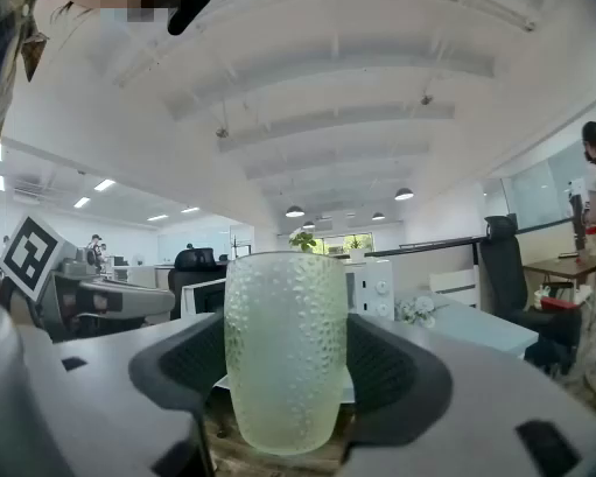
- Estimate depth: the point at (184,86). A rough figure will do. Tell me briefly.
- About 1.8m.
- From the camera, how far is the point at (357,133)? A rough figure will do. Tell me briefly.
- Roughly 3.5m from the viewpoint.
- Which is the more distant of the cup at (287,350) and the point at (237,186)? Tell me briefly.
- The point at (237,186) is further away.
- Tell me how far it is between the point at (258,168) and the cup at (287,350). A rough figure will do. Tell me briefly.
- Roughly 5.0m.
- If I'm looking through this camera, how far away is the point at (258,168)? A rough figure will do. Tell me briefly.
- Looks like 4.5m.
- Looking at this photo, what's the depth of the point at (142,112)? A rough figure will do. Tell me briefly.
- 1.8m or so.
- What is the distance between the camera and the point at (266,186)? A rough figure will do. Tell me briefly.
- The camera is 5.2m from the point at (266,186).
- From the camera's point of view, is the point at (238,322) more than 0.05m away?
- Yes
